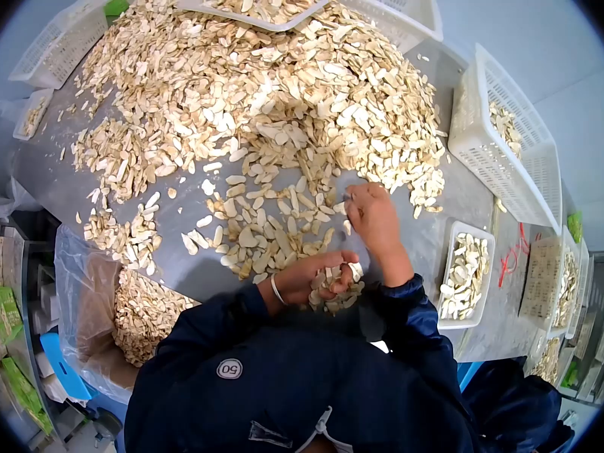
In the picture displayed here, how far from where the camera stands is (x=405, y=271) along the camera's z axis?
357 millimetres

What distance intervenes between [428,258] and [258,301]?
39.1 centimetres

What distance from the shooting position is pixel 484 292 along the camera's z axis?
0.491m

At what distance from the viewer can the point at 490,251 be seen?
49.9cm

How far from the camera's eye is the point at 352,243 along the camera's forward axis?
1.480 ft

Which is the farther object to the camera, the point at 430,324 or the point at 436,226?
the point at 436,226

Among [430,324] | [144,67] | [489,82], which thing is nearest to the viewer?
[430,324]

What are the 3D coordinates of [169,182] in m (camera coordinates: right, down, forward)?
(-0.267, -0.088, 0.406)

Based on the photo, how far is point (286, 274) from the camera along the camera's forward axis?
35.7 cm

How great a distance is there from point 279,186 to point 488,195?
63.6 cm

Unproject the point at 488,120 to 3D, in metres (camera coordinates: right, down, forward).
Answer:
(0.391, -0.219, 0.326)

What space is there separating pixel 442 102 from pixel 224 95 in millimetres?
628

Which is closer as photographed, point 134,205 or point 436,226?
point 134,205

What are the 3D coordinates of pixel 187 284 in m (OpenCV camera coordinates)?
(-0.216, 0.111, 0.391)

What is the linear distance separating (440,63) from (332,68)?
0.607 m

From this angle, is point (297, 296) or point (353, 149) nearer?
point (297, 296)

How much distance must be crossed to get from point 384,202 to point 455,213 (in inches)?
11.36

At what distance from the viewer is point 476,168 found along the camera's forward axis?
51.0 centimetres

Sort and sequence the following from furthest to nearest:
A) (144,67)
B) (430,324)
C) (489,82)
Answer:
(489,82)
(144,67)
(430,324)

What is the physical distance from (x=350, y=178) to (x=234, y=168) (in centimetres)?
23.2

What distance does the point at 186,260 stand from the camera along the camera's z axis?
0.398 m

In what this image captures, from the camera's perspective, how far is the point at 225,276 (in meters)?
0.404

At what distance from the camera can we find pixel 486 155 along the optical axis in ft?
1.396
